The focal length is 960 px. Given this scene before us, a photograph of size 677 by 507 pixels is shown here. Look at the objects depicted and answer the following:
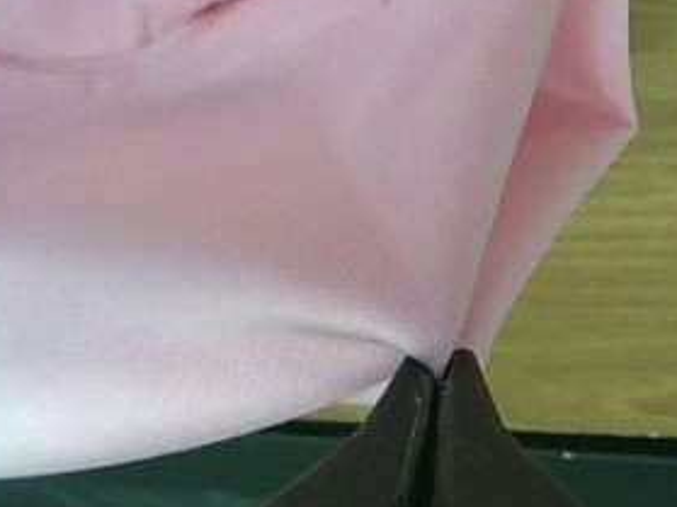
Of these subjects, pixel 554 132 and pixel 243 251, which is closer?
pixel 243 251

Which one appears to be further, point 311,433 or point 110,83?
point 311,433

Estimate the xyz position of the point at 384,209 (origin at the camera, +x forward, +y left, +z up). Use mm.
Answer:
(160, -8, 7)

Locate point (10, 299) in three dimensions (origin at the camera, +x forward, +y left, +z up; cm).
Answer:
(19.8, 6.4, -0.9)

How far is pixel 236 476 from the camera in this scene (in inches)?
17.45

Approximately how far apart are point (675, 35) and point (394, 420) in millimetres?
188

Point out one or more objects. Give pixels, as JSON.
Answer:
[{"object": "cloth", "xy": [209, 146]}]

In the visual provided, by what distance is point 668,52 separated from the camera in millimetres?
261

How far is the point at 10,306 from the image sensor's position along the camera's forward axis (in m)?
0.20

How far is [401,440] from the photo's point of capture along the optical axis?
10.7 cm

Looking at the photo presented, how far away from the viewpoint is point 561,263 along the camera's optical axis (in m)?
0.32

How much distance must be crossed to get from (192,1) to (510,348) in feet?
0.54

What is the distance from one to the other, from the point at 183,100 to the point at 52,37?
0.249 ft

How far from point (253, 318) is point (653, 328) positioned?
0.20 meters

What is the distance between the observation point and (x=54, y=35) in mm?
313

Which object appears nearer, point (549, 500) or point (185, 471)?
point (549, 500)

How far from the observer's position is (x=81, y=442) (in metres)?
0.19

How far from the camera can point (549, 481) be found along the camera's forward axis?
9.2 cm
